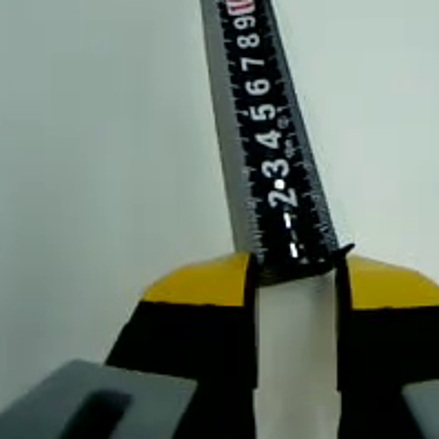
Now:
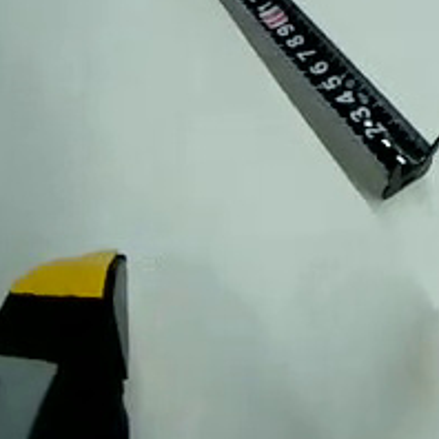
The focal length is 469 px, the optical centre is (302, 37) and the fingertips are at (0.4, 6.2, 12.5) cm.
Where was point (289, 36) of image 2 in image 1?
[244, 32]
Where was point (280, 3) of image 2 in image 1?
out of view
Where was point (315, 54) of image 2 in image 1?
[260, 67]
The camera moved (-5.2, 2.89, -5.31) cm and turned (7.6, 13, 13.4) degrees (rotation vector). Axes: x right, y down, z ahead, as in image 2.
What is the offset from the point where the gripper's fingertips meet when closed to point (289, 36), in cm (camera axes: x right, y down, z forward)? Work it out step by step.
Match in image 1: (244, 32)
Lens distortion: small
Without the rotation = (244, 32) rotated by (-7.6, -13, -13.4) degrees = (139, 123)
Parallax in x = 139 - 289 = -150 px
Pixels from centre = 139 - 302 = -163 px
Depth = (focal length * move right - pixels from centre * move ahead) / parallax = (469 * (-5.2) - (-163) * (-5.31)) / (-150) = (-2438.8 - 865.53) / (-150) = -3304.33 / (-150) = 22.0 cm
Right of the camera = (x - centre x) * depth / focal length = (289 - 302) * 22.0 / 469 = -0.6 cm
Down from the camera = (y - centre y) * depth / focal length = (36 - 37) * 22.0 / 469 = 0.0 cm
From the fingertips = (right, down, depth) - fingertips = (-0.6, 0.0, 22.0) - (0.4, 6.2, 12.5) = (-1.0, -6.2, 9.5) cm
Between the fingers? no
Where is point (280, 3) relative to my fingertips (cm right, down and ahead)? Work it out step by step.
Match in image 1: out of view, so can't triangulate
Depth ~ 23.4 cm
Right of the camera = (x - centre x) * depth / focal length = (280 - 302) * 23.4 / 469 = -1.1 cm
Down from the camera = (y - centre y) * depth / focal length = (3 - 37) * 23.4 / 469 = -1.7 cm
From the fingertips = (right, down, depth) - fingertips = (-1.1, -1.7, 23.4) - (0.4, 6.2, 12.5) = (-1.5, -7.9, 10.9) cm
Between the fingers? no
